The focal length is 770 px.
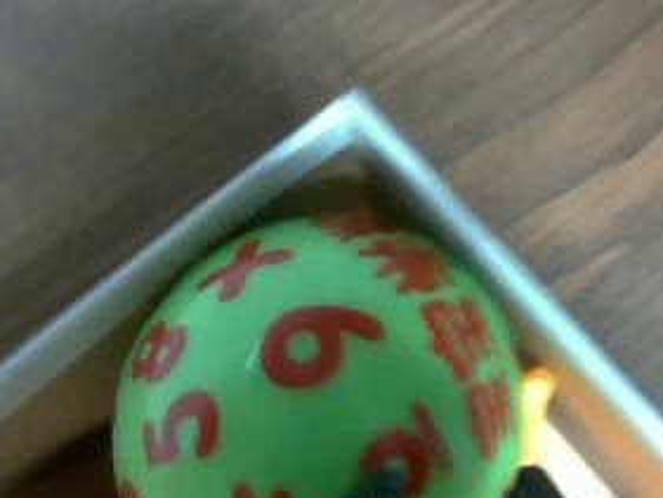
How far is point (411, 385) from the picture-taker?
0.098 meters

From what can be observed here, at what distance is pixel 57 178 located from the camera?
9.02 inches

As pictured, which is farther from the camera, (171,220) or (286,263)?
(171,220)

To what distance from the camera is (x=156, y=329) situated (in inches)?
4.44

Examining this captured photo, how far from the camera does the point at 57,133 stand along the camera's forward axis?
0.759 feet

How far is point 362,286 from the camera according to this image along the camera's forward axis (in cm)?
10.3

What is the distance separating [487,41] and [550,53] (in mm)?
19

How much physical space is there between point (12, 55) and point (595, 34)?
0.565 feet

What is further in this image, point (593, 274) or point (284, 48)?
point (284, 48)

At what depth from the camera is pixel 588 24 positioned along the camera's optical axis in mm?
222

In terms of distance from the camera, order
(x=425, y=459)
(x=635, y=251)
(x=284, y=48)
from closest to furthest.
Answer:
(x=425, y=459) → (x=635, y=251) → (x=284, y=48)

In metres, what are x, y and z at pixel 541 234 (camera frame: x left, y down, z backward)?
(-0.060, -0.004, -0.213)

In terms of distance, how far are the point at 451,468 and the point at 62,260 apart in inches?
6.16

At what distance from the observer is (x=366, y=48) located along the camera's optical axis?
8.95 inches

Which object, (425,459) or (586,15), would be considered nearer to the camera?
(425,459)

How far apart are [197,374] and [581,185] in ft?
0.484

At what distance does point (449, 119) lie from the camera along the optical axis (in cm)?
22.1

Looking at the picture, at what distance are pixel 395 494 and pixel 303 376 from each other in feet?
0.062

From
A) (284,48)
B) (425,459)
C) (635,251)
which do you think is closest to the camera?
(425,459)

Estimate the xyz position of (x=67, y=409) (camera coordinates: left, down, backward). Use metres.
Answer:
(0.048, 0.030, -0.150)

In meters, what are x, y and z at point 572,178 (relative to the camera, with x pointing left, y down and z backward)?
(-0.070, -0.021, -0.215)

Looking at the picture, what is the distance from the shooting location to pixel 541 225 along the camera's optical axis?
214 millimetres

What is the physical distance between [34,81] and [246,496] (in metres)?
0.176
